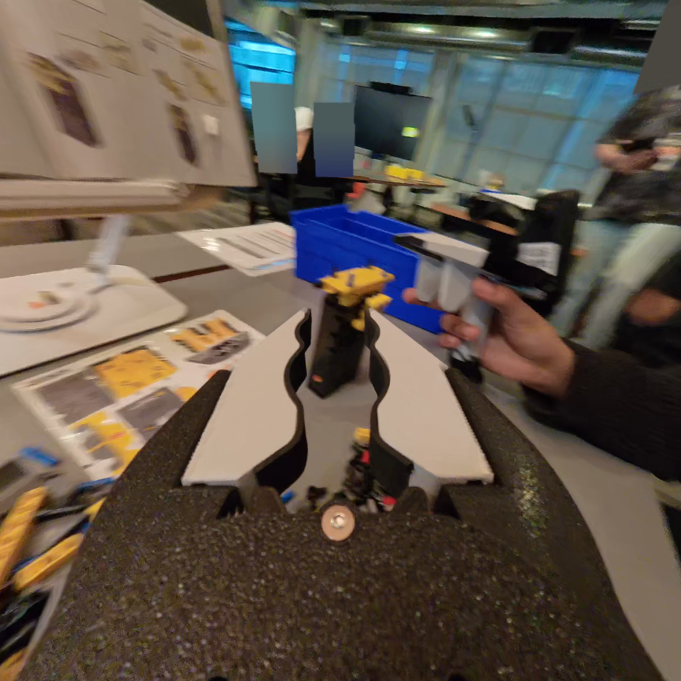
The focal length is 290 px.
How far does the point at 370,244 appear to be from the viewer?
40.5cm

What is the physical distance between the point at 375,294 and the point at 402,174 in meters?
4.328

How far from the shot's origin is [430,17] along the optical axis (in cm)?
482.9

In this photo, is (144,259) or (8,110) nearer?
(8,110)

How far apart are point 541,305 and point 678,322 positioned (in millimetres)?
808

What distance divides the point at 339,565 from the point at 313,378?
23.3cm

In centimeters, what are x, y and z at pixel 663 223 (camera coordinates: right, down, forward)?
(145.9, -52.7, 129.2)

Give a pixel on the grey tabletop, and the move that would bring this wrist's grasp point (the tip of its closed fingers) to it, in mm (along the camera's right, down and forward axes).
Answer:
(221, 291), offset (-170, -55, 254)

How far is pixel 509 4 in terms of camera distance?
3613mm

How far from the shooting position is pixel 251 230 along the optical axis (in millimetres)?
648

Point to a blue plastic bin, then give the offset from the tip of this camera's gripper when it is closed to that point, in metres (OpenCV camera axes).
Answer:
[346, 239], offset (0.009, -0.133, 0.266)

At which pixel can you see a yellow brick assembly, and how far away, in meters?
(355, 283), 0.220 meters

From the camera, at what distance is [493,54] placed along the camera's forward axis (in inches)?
194.21

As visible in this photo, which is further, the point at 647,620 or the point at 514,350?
the point at 514,350

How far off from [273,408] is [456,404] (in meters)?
0.052

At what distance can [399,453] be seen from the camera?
2.68 inches

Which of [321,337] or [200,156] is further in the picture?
[200,156]

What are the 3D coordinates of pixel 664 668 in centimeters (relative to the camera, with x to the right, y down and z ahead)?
(18.8, 19.0, 16.6)

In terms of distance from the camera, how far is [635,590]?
197mm

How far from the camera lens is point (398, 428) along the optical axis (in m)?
0.074
